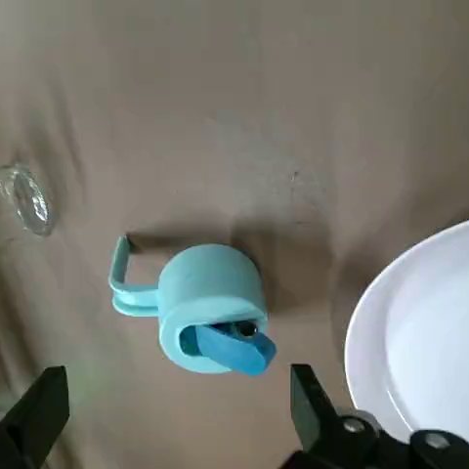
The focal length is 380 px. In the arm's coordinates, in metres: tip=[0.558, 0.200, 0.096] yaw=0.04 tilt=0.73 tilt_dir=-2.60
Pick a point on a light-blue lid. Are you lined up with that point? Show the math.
Light-blue lid: at (207, 309)
Where the gripper would land if it went straight down: (250, 306)
Gap right in the image: about -0.017 m
Gap up in the image: about 0.001 m
Image right, in the arm's axes = (cos(yaw), sin(yaw)) = (cos(0.04), sin(0.04)) = (0.999, 0.040)
Image up, in the arm's axes = (-sin(yaw), cos(yaw)) = (-0.040, 0.999)
Move = gap right * image right + gap up * image up = -0.017 * (0.999, 0.040) + 0.001 * (-0.040, 0.999) = (-0.017, 0.000) m
Target = tip + move = (0.558, 0.200) + (-0.017, 0.000) = (0.541, 0.200) m
Distance to move = sqrt((-0.017)^2 + 0.000^2) = 0.017 m
Lined up (within 0.02 m)? 0.017 < 0.02, so yes
